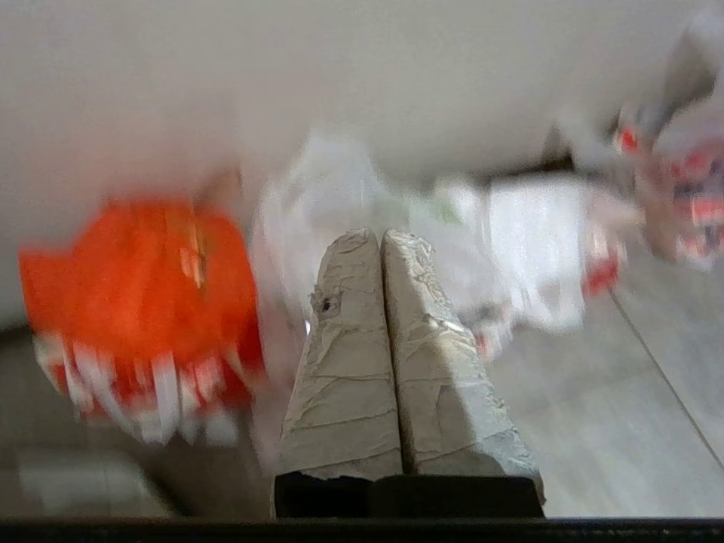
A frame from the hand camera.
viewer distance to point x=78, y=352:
0.49m
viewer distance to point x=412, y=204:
0.58m
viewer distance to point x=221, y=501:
0.66m
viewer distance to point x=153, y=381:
0.55m
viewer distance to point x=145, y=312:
0.48m
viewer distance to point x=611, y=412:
0.73m
